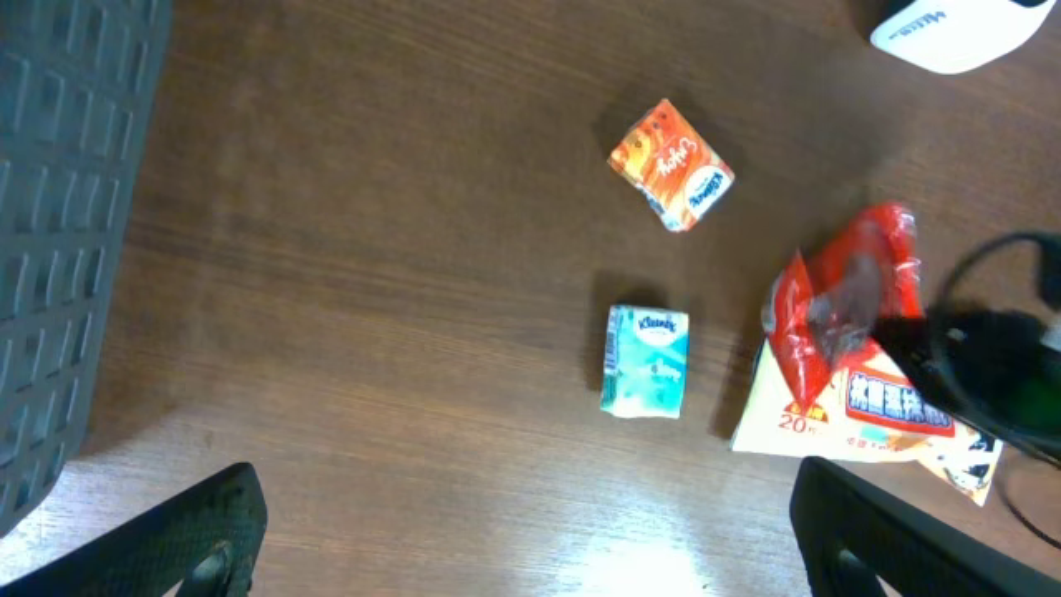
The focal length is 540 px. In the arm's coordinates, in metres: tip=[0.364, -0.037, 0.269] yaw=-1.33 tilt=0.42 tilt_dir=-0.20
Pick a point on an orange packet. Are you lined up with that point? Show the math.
Orange packet: pixel (660, 158)
Where the gripper would land: (452, 316)
Offset right in the picture ~ 0.135 m
Offset up in the picture ~ 0.108 m
Picture right, in the arm's axes = (cos(yaw), sin(yaw)) = (cos(-1.33), sin(-1.33)) = (0.238, -0.971)
Picture up, in the arm's axes = (-sin(yaw), cos(yaw)) = (0.971, 0.238)
Move = offset right * picture right + offset up * picture up = 0.135 * (0.238, -0.971) + 0.108 * (0.971, 0.238) = (0.137, -0.105) m
Goal = tip + move = (0.364, -0.037) + (0.137, -0.105) = (0.501, -0.142) m
Distance to move = sqrt(0.137**2 + (-0.105)**2) = 0.173 m
Lined up (within 0.02 m)? 0.173 >= 0.02, so no
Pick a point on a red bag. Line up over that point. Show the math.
Red bag: pixel (834, 291)
Where the gripper would land: (452, 316)
Offset right in the picture ~ 0.271 m
Offset up in the picture ~ 0.020 m
Picture right, in the arm's axes = (cos(yaw), sin(yaw)) = (cos(-1.33), sin(-1.33)) = (0.238, -0.971)
Picture up, in the arm's axes = (-sin(yaw), cos(yaw)) = (0.971, 0.238)
Move = offset right * picture right + offset up * picture up = 0.271 * (0.238, -0.971) + 0.020 * (0.971, 0.238) = (0.084, -0.258) m
Goal = tip + move = (0.364, -0.037) + (0.084, -0.258) = (0.448, -0.295) m
Distance to move = sqrt(0.084**2 + (-0.258)**2) = 0.271 m
Lined up before the move (within 0.02 m)? 0.271 >= 0.02, so no
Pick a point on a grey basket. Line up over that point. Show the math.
Grey basket: pixel (83, 48)
Where the gripper would land: (452, 316)
Offset right in the picture ~ -0.168 m
Offset up in the picture ~ 0.131 m
Picture right, in the arm's axes = (cos(yaw), sin(yaw)) = (cos(-1.33), sin(-1.33)) = (0.238, -0.971)
Picture up, in the arm's axes = (-sin(yaw), cos(yaw)) = (0.971, 0.238)
Move = offset right * picture right + offset up * picture up = -0.168 * (0.238, -0.971) + 0.131 * (0.971, 0.238) = (0.087, 0.194) m
Goal = tip + move = (0.364, -0.037) + (0.087, 0.194) = (0.451, 0.157) m
Distance to move = sqrt(0.087**2 + 0.194**2) = 0.213 m
Lined up before the move (within 0.02 m)? 0.213 >= 0.02, so no
